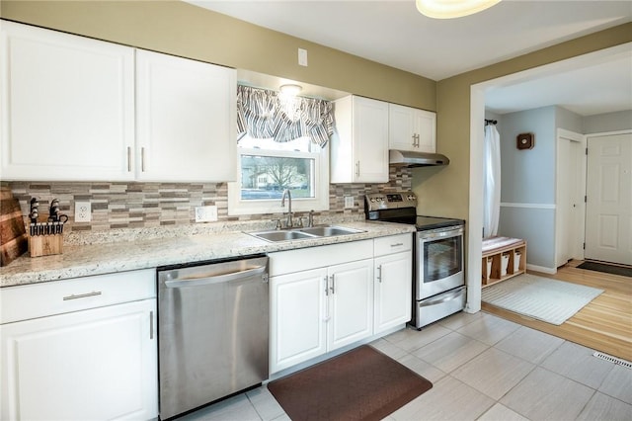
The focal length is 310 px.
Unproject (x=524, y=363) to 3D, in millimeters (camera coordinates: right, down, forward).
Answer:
(1543, 1127, 2303)

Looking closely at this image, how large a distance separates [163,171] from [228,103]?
624 mm

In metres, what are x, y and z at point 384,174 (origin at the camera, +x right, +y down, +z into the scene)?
(0.67, -0.35, 3.04)

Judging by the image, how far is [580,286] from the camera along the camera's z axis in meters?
3.96

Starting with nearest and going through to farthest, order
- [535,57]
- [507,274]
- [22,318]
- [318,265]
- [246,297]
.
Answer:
[22,318] → [246,297] → [318,265] → [535,57] → [507,274]

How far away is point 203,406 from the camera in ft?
5.86

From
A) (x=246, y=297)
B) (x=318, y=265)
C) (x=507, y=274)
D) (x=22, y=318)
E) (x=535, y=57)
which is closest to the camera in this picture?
(x=22, y=318)

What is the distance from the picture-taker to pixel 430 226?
9.29 ft

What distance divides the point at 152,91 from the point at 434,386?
2.55 meters

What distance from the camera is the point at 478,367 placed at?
7.40 feet

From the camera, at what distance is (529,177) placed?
4.79 meters

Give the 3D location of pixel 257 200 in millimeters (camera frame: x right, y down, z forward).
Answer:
(-496, -88, 2631)

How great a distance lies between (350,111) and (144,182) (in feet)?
5.78

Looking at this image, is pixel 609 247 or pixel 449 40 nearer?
pixel 449 40

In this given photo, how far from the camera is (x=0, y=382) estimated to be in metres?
1.29

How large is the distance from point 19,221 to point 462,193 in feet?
11.3

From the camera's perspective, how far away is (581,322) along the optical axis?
295 cm

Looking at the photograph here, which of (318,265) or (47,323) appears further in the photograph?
(318,265)

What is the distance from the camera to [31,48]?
5.09 ft

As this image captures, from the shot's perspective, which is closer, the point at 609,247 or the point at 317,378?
the point at 317,378

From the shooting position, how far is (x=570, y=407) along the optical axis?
1839 millimetres

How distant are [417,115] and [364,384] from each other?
2569 mm

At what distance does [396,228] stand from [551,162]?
3420 mm
